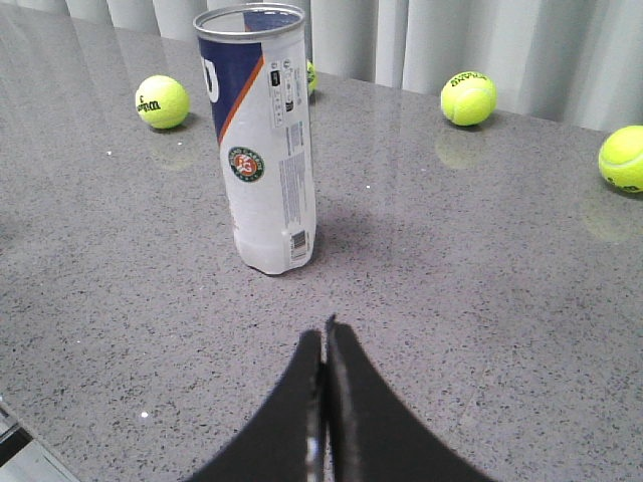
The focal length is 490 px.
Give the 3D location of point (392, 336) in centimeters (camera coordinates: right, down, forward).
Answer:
(5.6, 8.2, 37.7)

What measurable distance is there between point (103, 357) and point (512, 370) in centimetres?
29.7

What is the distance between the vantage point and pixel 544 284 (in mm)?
415

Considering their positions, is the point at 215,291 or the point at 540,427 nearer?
the point at 540,427

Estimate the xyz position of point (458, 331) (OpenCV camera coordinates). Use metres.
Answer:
(0.107, 0.078, 0.379)

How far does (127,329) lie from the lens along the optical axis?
392 millimetres

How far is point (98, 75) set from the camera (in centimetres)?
83.6

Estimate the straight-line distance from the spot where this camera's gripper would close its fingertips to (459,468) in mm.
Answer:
56

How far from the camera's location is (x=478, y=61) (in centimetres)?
67.9

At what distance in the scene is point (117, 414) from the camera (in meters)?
0.335

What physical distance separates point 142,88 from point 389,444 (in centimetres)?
65.0

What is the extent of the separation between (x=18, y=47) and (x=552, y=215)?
1009 mm

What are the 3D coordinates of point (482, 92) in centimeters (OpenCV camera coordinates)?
(20.0, -16.6, 60.5)

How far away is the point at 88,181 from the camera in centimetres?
57.1

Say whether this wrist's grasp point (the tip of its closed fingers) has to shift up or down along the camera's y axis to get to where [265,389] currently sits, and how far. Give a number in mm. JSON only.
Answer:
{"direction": "down", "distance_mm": 79}

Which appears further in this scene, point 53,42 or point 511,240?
point 53,42

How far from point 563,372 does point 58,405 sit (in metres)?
0.348

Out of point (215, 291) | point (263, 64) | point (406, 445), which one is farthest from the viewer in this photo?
point (215, 291)

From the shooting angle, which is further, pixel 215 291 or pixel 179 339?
pixel 215 291

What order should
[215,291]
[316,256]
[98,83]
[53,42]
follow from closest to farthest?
1. [215,291]
2. [316,256]
3. [98,83]
4. [53,42]

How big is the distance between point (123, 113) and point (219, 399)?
0.512 metres

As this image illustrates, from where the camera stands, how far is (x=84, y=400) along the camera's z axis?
34.4 centimetres

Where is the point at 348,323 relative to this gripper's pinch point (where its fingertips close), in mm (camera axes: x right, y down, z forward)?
(20, 42, 272)

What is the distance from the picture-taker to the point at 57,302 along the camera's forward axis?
16.50 inches

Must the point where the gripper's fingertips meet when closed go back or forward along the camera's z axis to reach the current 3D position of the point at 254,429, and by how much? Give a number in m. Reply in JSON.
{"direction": "back", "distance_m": 0.043}

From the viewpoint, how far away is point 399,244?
1.516 ft

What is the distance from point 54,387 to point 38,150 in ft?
1.288
